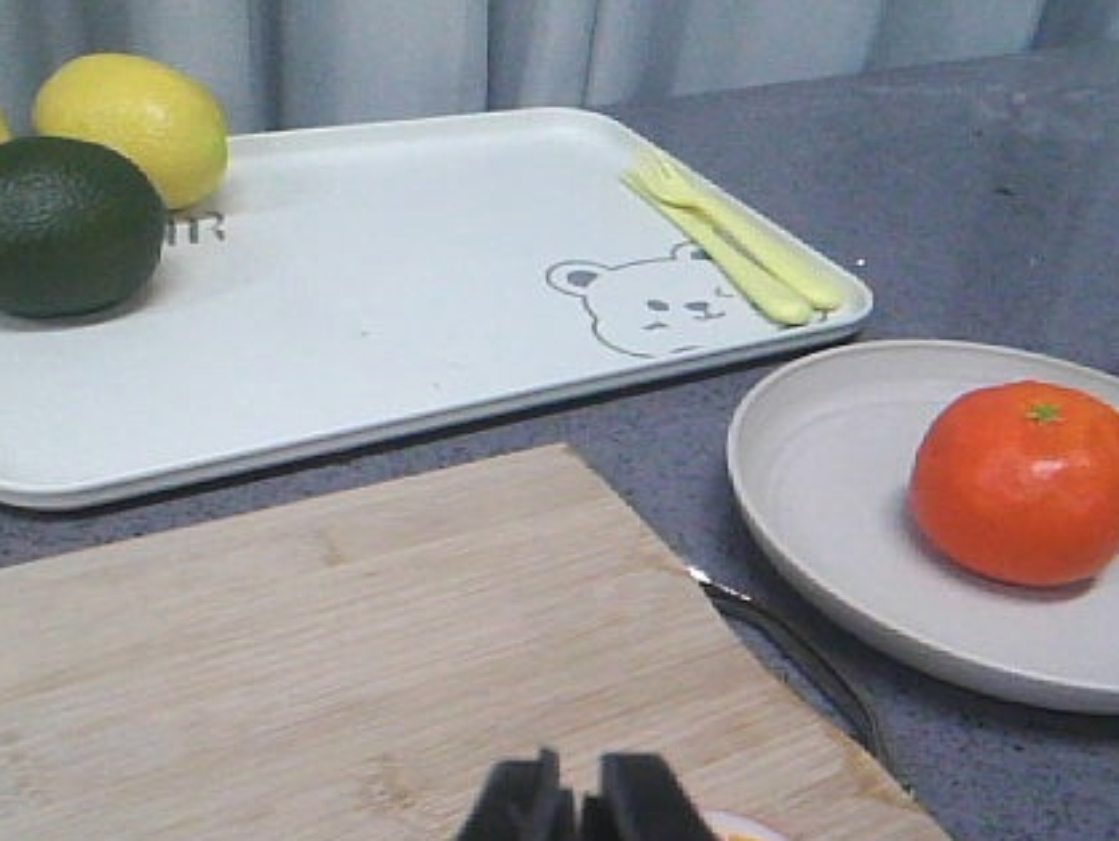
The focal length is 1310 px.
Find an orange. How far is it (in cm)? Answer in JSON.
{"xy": [1023, 483], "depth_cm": 40.6}
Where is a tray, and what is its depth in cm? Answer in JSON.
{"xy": [400, 277], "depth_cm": 57.3}
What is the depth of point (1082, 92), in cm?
90.2
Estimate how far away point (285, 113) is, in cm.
73.3
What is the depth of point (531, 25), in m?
0.755
